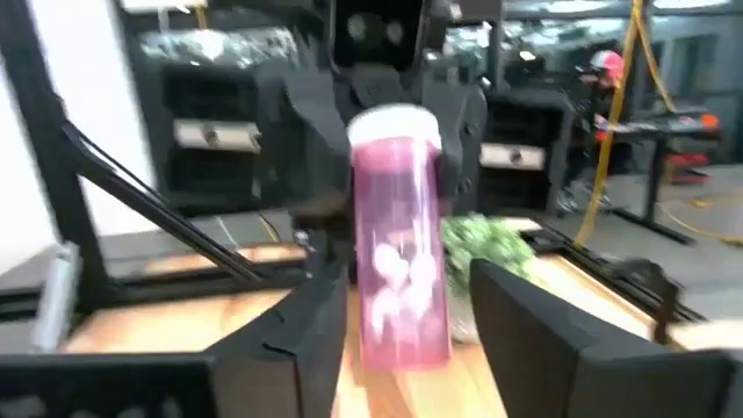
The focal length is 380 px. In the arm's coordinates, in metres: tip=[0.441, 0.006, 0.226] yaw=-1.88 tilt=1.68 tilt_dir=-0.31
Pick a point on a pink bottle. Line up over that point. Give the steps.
Pink bottle: pixel (392, 131)
Where the gripper would land: (415, 273)
Offset right in the picture ~ -0.005 m
Offset up in the picture ~ 0.016 m
Picture right, in the arm's axes = (cos(yaw), sin(yaw)) = (cos(-1.88), sin(-1.88)) = (-0.304, -0.953)
Picture up, in the arm's axes = (-sin(yaw), cos(yaw)) = (0.953, -0.304)
Move = offset right * picture right + offset up * picture up = -0.005 * (-0.304, -0.953) + 0.016 * (0.953, -0.304) = (0.017, 0.000) m
Goal = tip + move = (0.441, 0.006) + (0.017, 0.000) = (0.458, 0.006) m
Length of the move = sqrt(0.017**2 + 0.000**2) = 0.017 m
Already lined up (within 0.02 m)? 0.017 < 0.02, so yes
